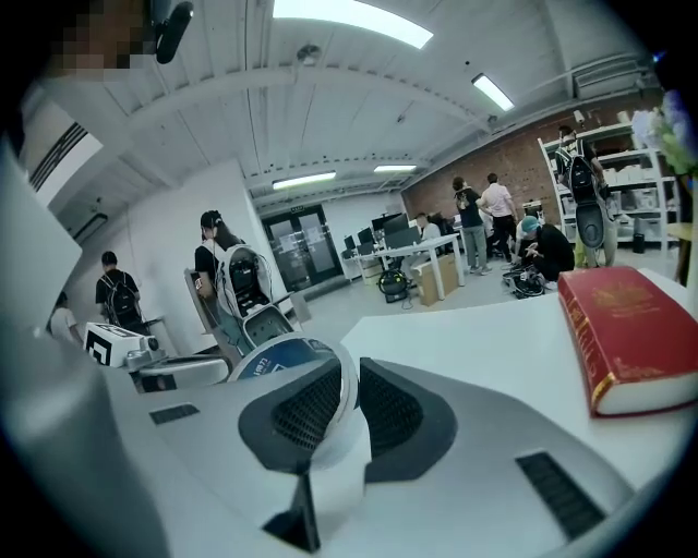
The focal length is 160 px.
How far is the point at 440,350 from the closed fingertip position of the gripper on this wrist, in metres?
0.23

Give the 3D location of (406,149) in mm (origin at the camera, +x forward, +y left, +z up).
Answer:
(3284, -1343, 3087)

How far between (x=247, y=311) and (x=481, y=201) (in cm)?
348.4

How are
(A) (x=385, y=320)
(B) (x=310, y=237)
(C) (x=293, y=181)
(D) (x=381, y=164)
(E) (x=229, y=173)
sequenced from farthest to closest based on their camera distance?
1. (B) (x=310, y=237)
2. (D) (x=381, y=164)
3. (C) (x=293, y=181)
4. (E) (x=229, y=173)
5. (A) (x=385, y=320)

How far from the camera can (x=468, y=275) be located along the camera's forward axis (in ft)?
7.91

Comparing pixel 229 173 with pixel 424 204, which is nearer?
pixel 229 173

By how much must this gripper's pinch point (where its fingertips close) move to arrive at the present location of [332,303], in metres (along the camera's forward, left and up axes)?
(3.496, 0.396, -0.513)

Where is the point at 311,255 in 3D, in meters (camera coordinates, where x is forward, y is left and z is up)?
(4.707, 1.134, 0.652)

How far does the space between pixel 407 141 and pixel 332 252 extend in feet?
11.40

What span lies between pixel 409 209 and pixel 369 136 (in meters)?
3.21

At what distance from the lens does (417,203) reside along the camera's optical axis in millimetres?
4902

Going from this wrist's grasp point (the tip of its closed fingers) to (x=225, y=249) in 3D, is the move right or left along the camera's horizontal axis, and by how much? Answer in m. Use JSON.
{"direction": "left", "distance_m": 0.828}

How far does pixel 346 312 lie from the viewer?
9.307ft

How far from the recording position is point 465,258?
3.31 metres

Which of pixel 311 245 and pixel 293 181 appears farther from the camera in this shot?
pixel 311 245

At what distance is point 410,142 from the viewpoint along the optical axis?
2952 mm

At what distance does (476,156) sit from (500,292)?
3.59 meters

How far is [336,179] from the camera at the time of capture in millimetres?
3852

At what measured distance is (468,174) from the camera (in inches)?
127.87

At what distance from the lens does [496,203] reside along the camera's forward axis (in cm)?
207.7

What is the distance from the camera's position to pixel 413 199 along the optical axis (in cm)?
496.4

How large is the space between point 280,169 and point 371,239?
2261mm

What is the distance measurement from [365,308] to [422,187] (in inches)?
168.19

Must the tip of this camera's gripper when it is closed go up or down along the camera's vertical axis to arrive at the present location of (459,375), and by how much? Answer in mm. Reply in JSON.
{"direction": "down", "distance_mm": 83}

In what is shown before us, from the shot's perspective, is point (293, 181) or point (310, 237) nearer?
point (293, 181)

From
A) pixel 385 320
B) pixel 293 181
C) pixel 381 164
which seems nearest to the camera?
pixel 385 320

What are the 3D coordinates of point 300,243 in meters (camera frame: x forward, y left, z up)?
(4.584, 1.433, 0.989)
